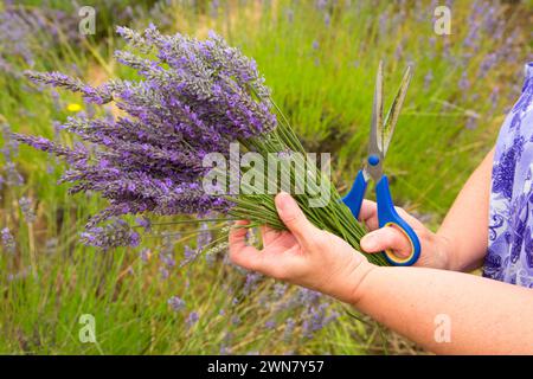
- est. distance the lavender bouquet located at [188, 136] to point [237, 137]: 5.2 centimeters.
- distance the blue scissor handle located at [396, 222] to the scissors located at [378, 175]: 5.3 centimeters.
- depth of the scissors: 101.5 centimeters.
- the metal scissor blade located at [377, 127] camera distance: 100.1 centimeters.
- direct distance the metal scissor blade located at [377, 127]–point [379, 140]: 1.5 centimeters.
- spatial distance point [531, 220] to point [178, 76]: 36.7 centimeters.
